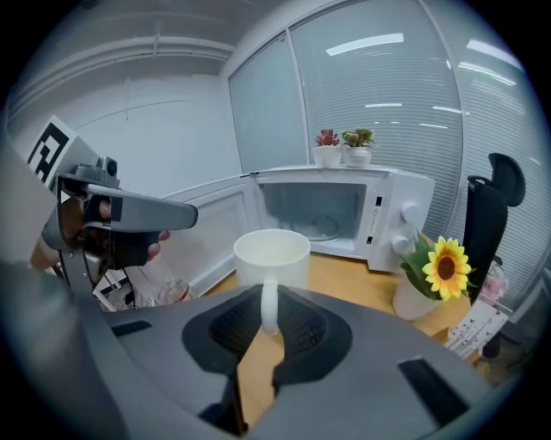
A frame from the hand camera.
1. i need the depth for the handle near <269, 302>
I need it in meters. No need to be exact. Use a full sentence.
The depth of the handle near <269, 302> is 0.09 m.
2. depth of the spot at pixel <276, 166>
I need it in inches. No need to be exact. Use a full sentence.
The spot at pixel <276, 166> lies at roughly 51 in from the camera.
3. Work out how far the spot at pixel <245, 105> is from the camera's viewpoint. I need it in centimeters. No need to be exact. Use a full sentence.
The camera sees the spot at pixel <245, 105> at a depth of 123 cm.
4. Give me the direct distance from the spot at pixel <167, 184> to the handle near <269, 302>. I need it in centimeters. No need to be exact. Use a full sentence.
The straight-line distance between the spot at pixel <167, 184> and the handle near <269, 302> is 179 cm.
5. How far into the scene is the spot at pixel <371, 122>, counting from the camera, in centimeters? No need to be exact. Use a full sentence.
The spot at pixel <371, 122> appears at a camera distance of 59 cm.
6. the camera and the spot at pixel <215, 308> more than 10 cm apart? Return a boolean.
false
